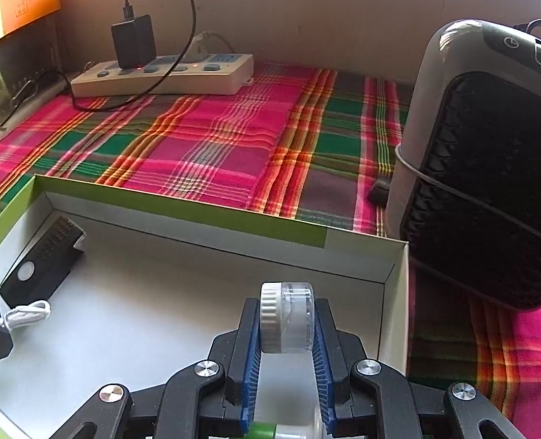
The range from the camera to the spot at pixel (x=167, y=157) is 0.238 metres.
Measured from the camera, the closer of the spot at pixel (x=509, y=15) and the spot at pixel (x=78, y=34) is the spot at pixel (x=509, y=15).
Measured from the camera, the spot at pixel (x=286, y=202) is 0.200 metres away.
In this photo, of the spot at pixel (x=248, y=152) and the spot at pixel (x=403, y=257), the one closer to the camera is the spot at pixel (x=403, y=257).
